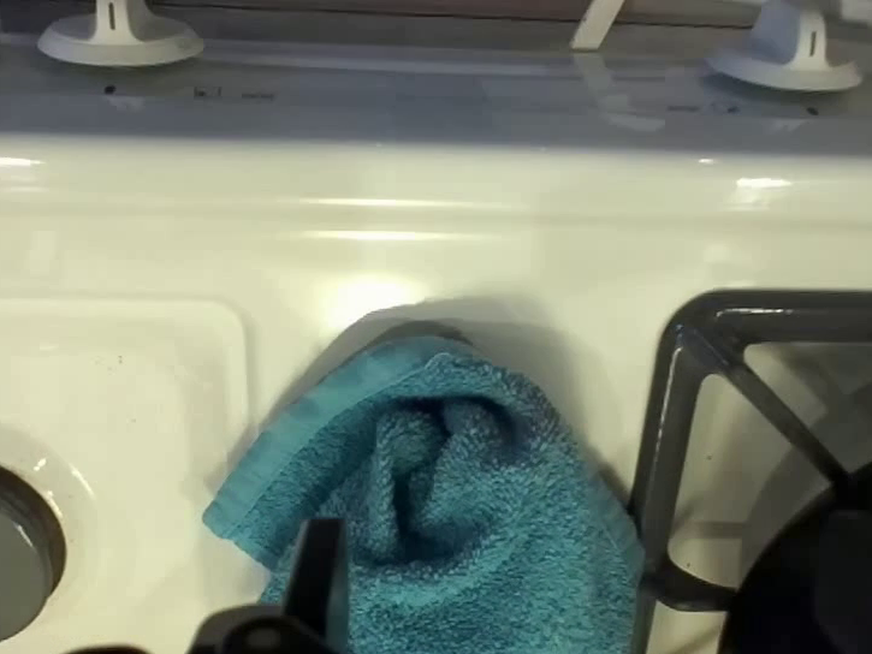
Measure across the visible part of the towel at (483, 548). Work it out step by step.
True size ≈ 15.4 cm
Endpoints: (276, 411), (630, 645)
Size in the image = √((630 − 276)² + (645 − 411)²) = 424 px
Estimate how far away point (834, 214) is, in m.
0.294
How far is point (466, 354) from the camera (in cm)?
28.9
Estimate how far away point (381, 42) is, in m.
0.371
